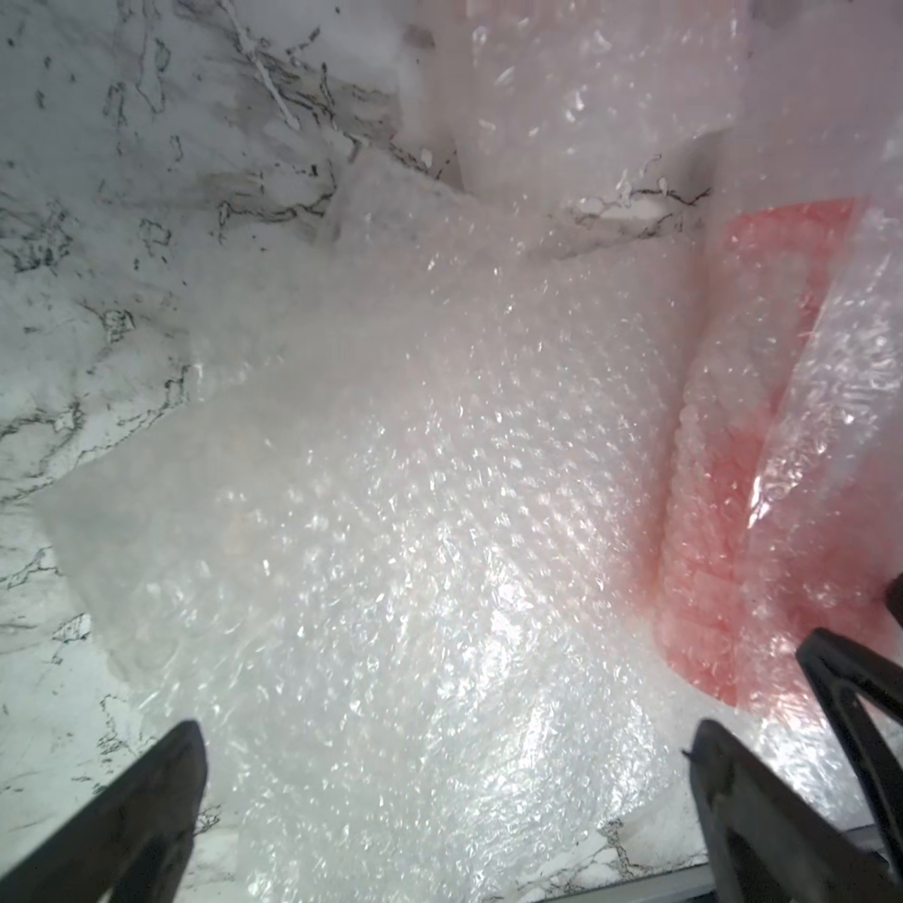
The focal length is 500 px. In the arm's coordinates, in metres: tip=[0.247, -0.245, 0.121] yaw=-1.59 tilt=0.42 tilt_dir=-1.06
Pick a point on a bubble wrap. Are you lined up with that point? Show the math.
Bubble wrap: pixel (357, 559)
Where the gripper would land: (334, 531)
Offset right in the image ≈ 0.008 m
Offset up in the image ≈ -0.012 m
Image right, in the arm's axes = (cos(yaw), sin(yaw)) = (cos(-1.59), sin(-1.59)) = (-0.019, -1.000)
Image up, in the arm's axes = (-sin(yaw), cos(yaw)) = (1.000, -0.019)
Move = offset right × image right + offset up × image up = 0.008 × (-0.019, -1.000) + (-0.012) × (1.000, -0.019) = (-0.012, -0.008) m
Goal = tip + move = (0.247, -0.245) + (-0.012, -0.008) = (0.235, -0.253) m
Distance to move = √((-0.012)² + (-0.008)²) = 0.014 m
Lined up (within 0.02 m)? 0.014 < 0.02, so yes
